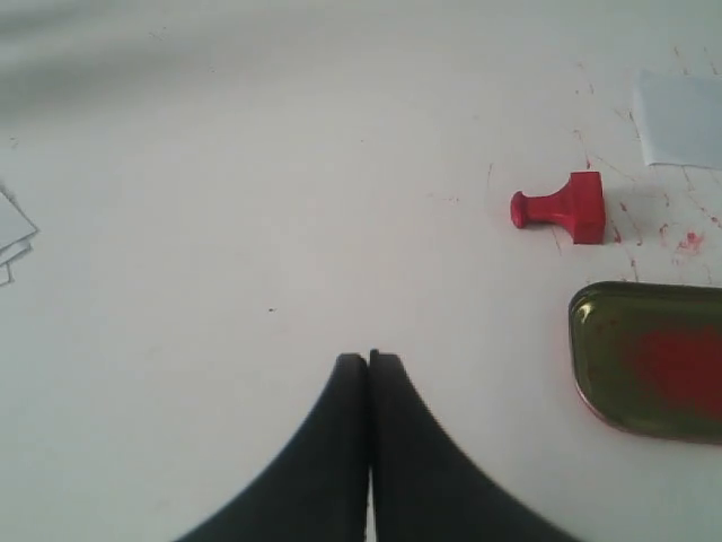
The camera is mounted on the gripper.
What's the depth of the surface at (170, 412) in this frame? Measure in cm. Return JSON. -> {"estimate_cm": 28.8}
Measure the surface at (140, 160) to the surface at (202, 366), straight line. Measure in cm. Return JSON. -> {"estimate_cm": 19.3}
Estimate depth: the surface at (236, 481). Measure in cm. Return JSON. -> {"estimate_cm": 26.2}
